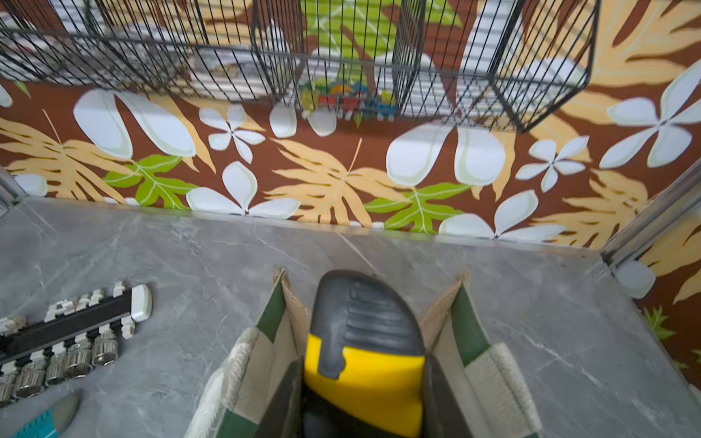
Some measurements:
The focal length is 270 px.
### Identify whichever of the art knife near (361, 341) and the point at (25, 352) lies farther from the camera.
The point at (25, 352)

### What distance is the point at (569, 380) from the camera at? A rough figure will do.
Around 374mm

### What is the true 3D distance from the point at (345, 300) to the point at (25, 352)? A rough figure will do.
Around 489mm

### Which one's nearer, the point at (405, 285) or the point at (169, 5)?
The point at (169, 5)

